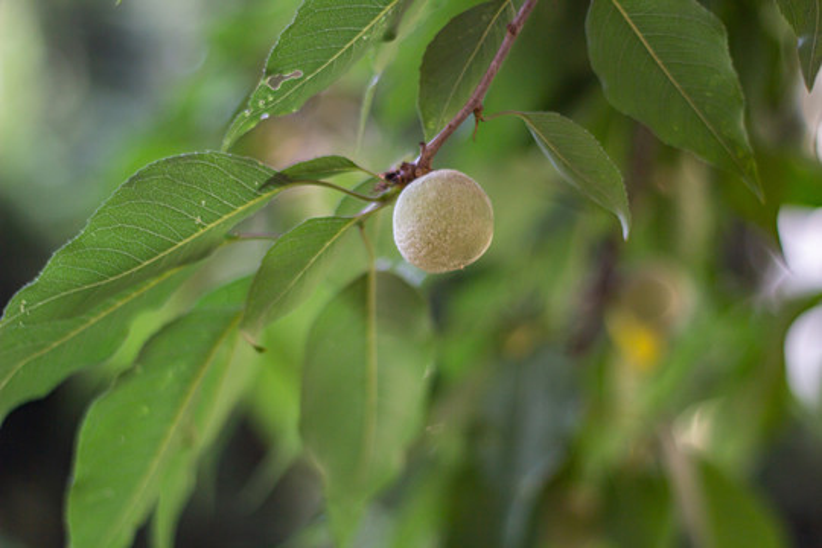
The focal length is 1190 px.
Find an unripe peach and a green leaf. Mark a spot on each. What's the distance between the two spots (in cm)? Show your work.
Unripe peach: at (443, 221), depth ≈ 31.5 cm
Green leaf: at (580, 162), depth ≈ 33.1 cm
Difference across the image ≈ 4.2 cm
Depth difference = 33.1 - 31.5 = 1.6 cm
Total distance = √(difference across the image² + depth difference²) = √(4.2² + 1.6²) = 4.5 cm
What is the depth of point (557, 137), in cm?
33.1
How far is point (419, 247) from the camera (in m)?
0.32
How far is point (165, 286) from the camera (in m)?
0.37
